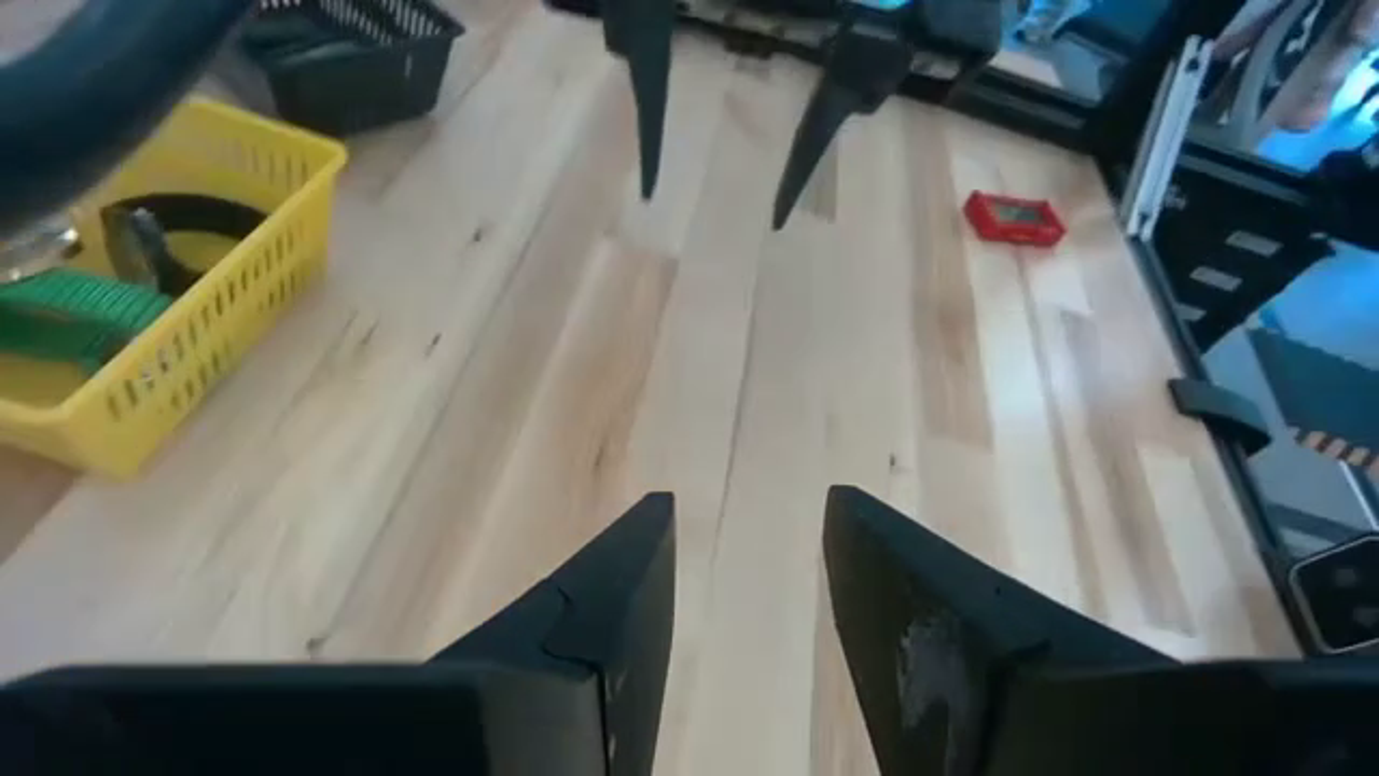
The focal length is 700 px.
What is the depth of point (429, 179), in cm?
37.2
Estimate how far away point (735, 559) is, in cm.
27.6
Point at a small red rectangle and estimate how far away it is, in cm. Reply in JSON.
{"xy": [1013, 216], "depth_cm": 47.0}
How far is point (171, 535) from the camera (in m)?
0.231
